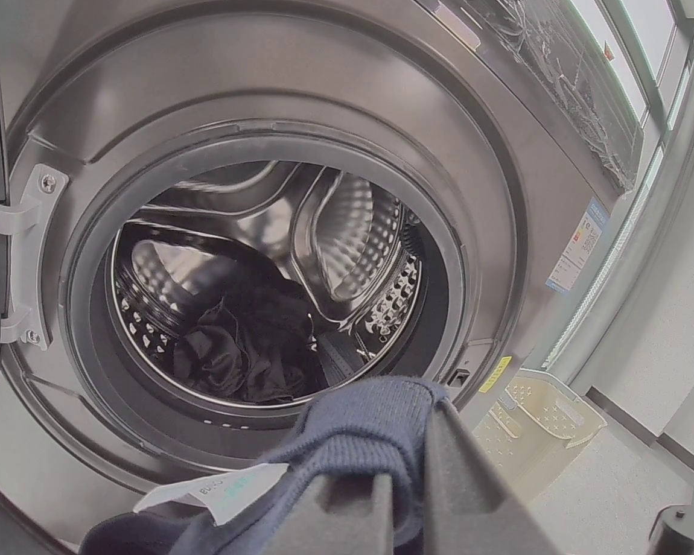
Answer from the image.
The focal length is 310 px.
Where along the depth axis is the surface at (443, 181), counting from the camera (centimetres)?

About 21.7 cm from the camera.

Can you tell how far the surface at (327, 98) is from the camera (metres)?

The surface at (327, 98) sits about 0.169 m away.

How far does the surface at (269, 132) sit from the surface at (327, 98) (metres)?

Somewhere around 0.041 m.

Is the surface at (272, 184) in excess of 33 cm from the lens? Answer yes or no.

yes

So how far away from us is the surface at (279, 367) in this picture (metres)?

The depth is 0.425 m.

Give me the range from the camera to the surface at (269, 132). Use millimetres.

I'd estimate 165 mm.

